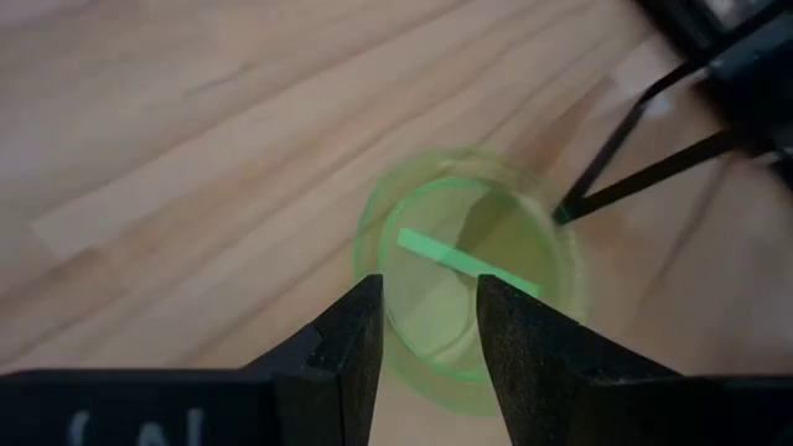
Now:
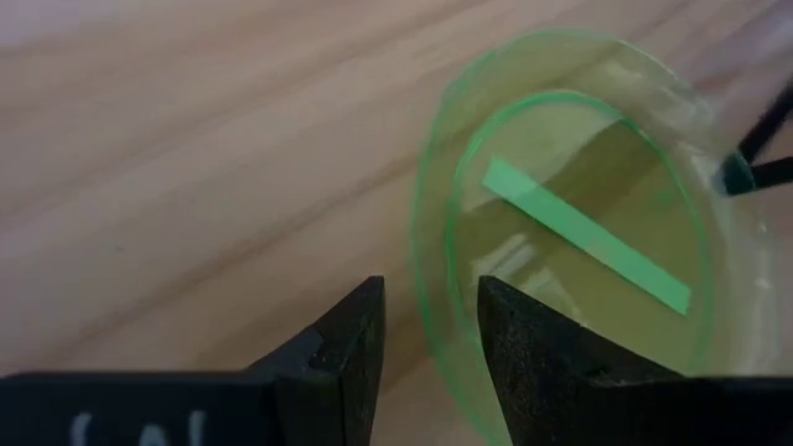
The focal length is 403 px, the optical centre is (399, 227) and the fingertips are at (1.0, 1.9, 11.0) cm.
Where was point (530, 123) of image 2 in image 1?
[427, 201]
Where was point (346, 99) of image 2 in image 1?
[311, 211]
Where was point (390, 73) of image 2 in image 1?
[335, 190]
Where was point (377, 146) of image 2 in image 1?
[330, 235]
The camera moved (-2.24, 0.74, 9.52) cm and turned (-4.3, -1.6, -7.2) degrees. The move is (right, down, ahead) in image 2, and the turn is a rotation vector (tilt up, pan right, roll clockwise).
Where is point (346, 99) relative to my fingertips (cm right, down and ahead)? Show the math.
In image 1: (311, 211)
Lens distortion: small
Without the rotation = (311, 211) rotated by (4.3, 1.6, 7.2) degrees = (327, 171)
Disparity in y = 171 - 99 = 72 px
Pixels from centre = 171 - 227 = -56 px
Depth = (focal length · move down - pixels from centre · move ahead) / disparity = (403 · 0.74 - (-56) · 9.52) / 72 = (298.22 - (-533.12)) / 72 = 831.34 / 72 = 11.5 cm
Right of the camera = (x - centre x) · depth / focal length = (346 - 399) · 11.5 / 403 = -1.5 cm
Down from the camera = (y - centre y) · depth / focal length = (99 - 227) · 11.5 / 403 = -3.7 cm
From the fingertips = (right, down, depth) - fingertips = (-1.5, -3.7, 11.5) - (1.0, 1.9, 11.0) = (-2.5, -5.6, 0.5) cm
Would the fingertips close on that exact spot? no
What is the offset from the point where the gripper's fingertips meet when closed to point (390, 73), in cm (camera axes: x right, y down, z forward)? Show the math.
In image 1: (335, 190)
Lens distortion: small
Without the rotation = (335, 190) rotated by (4.3, 1.6, 7.2) degrees = (353, 152)
Disparity in y = 152 - 73 = 79 px
Pixels from centre = 152 - 227 = -75 px
Depth = (focal length · move down - pixels from centre · move ahead) / disparity = (403 · 0.74 - (-75) · 9.52) / 79 = (298.22 - (-714)) / 79 = 1012.22 / 79 = 12.8 cm
Right of the camera = (x - centre x) · depth / focal length = (390 - 399) · 12.8 / 403 = -0.3 cm
Down from the camera = (y - centre y) · depth / focal length = (73 - 227) · 12.8 / 403 = -4.9 cm
From the fingertips = (right, down, depth) - fingertips = (-0.3, -4.9, 12.8) - (1.0, 1.9, 11.0) = (-1.3, -6.8, 1.8) cm
Would the fingertips close on that exact spot? no
